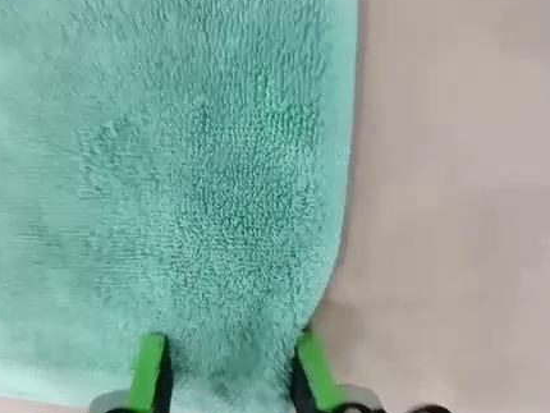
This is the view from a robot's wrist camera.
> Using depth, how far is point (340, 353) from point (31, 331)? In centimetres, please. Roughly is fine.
Approx. 11 cm.
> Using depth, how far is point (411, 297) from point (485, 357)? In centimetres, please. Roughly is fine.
Approx. 4 cm.
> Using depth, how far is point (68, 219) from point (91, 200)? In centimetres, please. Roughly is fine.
Approx. 1 cm.
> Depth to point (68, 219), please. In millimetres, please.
Approx. 135 mm.
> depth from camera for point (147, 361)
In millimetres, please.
Approx. 128 mm.
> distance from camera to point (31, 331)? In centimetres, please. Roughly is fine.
Approx. 15 cm.
